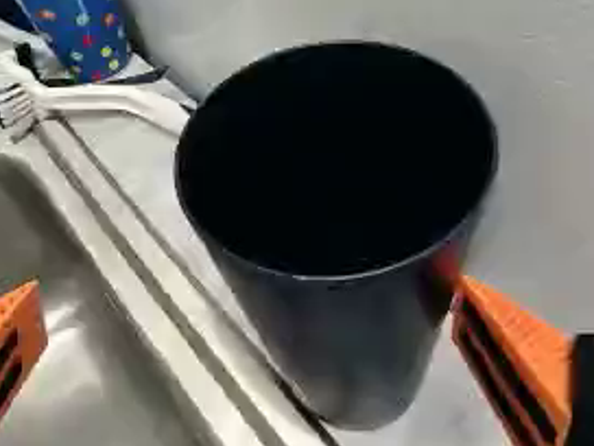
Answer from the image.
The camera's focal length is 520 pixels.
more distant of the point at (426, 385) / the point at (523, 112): The point at (426, 385).
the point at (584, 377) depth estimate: 127 millimetres.
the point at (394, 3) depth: 190 millimetres.
